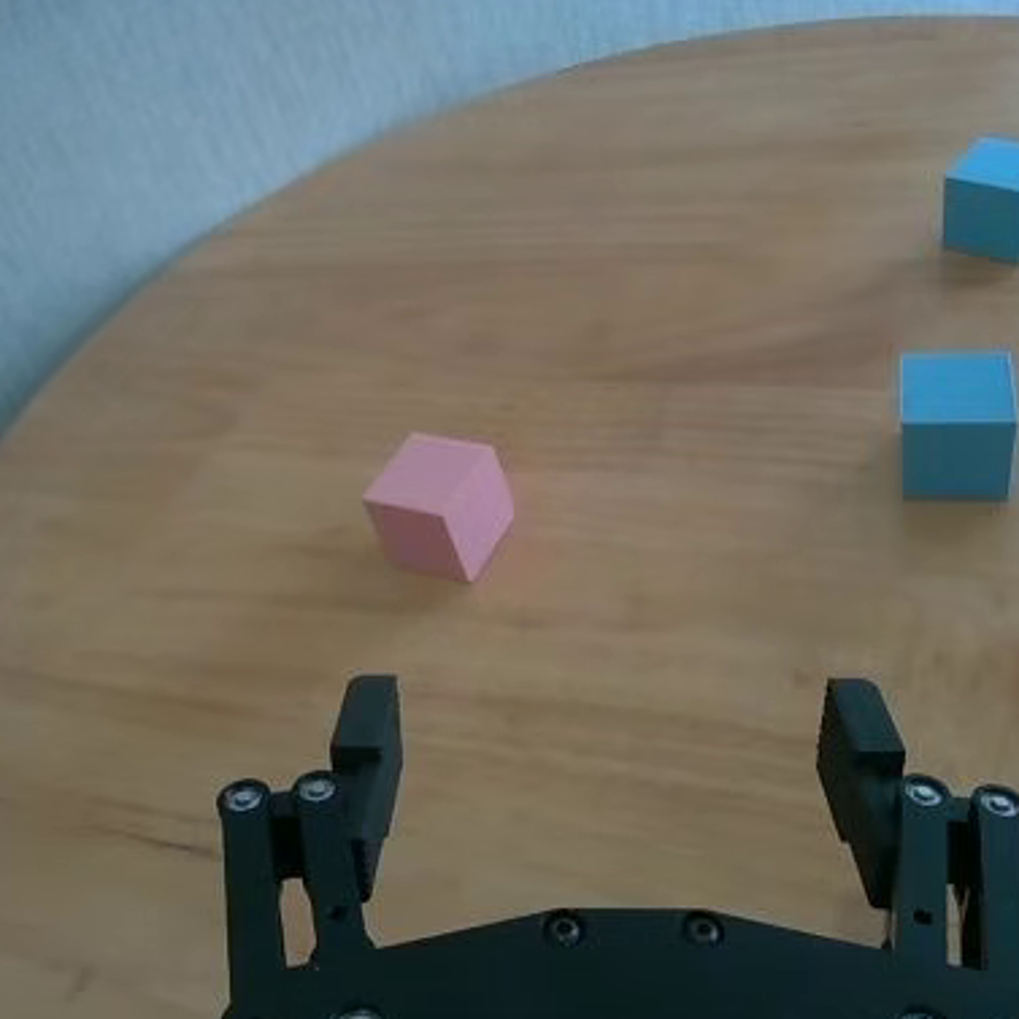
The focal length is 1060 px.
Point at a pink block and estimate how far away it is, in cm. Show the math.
Location: (441, 506)
Edge pixels: (367, 486), (512, 522)
Apparent size = √((512 - 367)² + (522 - 486)²) = 149 px
Actual size ≈ 4.6 cm
Depth = focal length × actual size / apparent size = 1060 × 4.6 / 149 = 32.7 cm
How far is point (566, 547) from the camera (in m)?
0.324
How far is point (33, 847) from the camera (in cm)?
28.2
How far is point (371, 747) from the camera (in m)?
0.157
